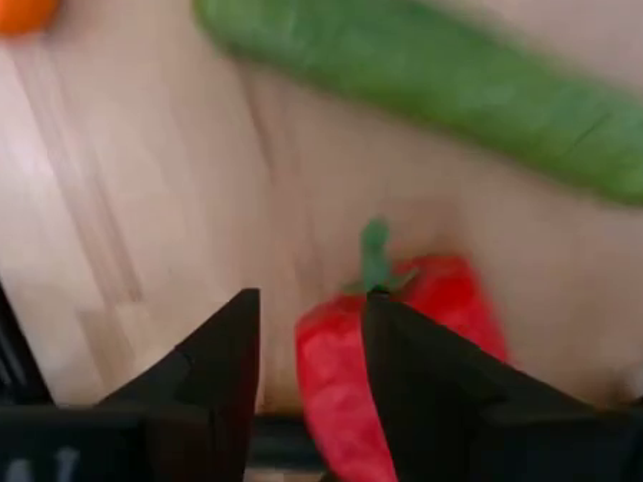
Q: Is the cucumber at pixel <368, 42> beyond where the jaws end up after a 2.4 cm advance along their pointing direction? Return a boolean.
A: true
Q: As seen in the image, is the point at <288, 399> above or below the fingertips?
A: below
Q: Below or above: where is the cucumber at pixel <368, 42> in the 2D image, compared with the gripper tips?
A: above
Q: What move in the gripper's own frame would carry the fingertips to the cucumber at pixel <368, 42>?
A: right: 1.7 cm, up: 5.9 cm, forward: 4.9 cm
